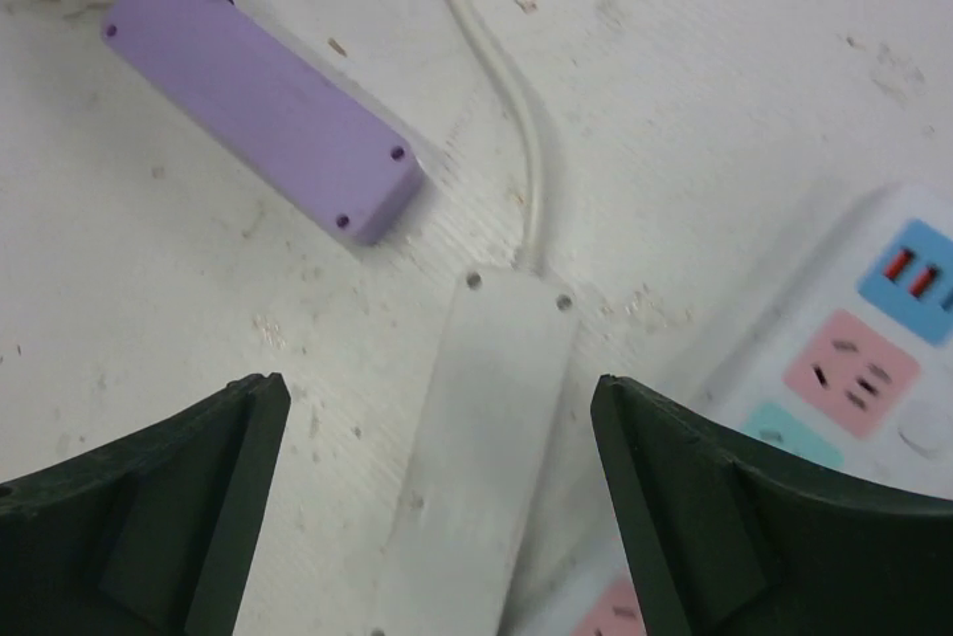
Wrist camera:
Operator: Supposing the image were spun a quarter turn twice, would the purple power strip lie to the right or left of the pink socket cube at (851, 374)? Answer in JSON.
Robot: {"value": "right"}
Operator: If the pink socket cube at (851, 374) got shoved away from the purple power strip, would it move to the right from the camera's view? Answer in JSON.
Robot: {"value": "yes"}
